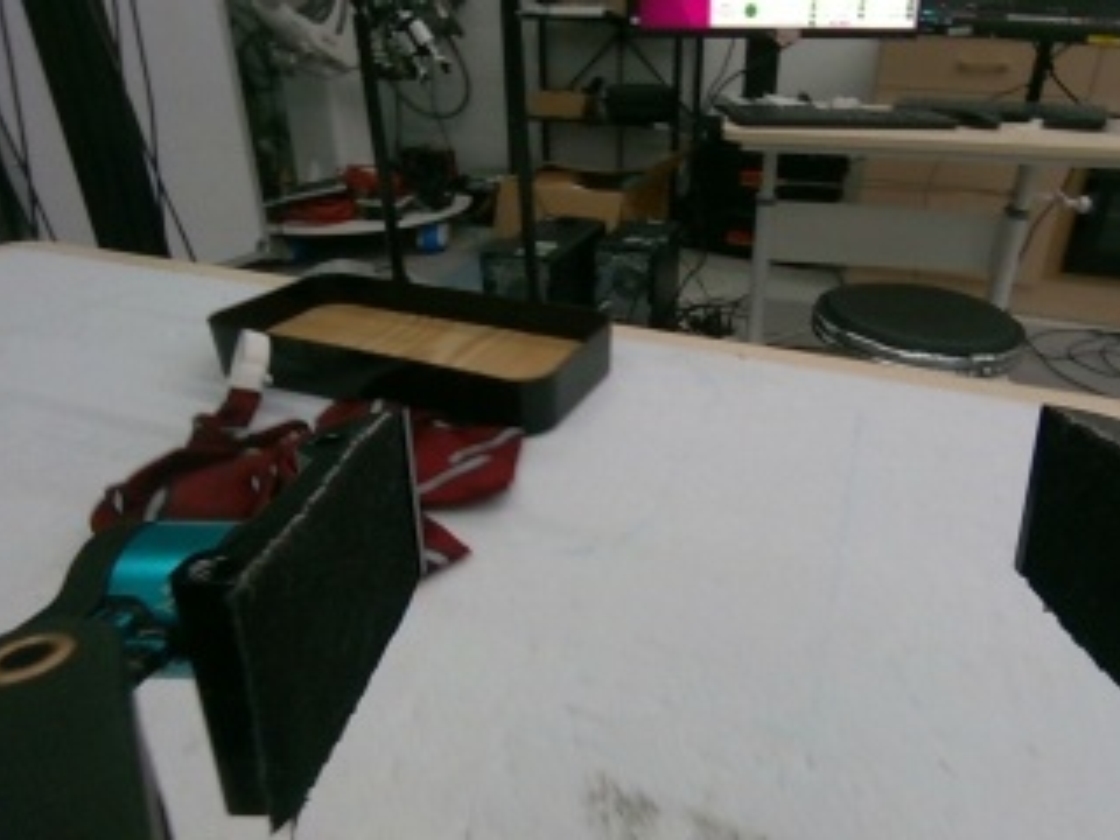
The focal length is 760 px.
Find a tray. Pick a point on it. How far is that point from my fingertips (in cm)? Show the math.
Where the fingertips would meet: at (700, 463), depth ≈ 11.2 cm
Tray: at (453, 327), depth ≈ 44.2 cm
Ahead = object depth - fingertip depth = 44.2 - 11.2 = 33.0 cm
Right of the fingertips ≈ -11.7 cm
Down from the fingertips ≈ -6.0 cm
Distance = sqrt(ahead^2 + right^2 + down^2) = sqrt(33.0^2 + (-11.7)^2 + (-6.0)^2) = 35.5 cm
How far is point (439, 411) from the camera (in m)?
0.36
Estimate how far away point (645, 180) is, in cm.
267.0
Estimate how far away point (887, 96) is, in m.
2.34
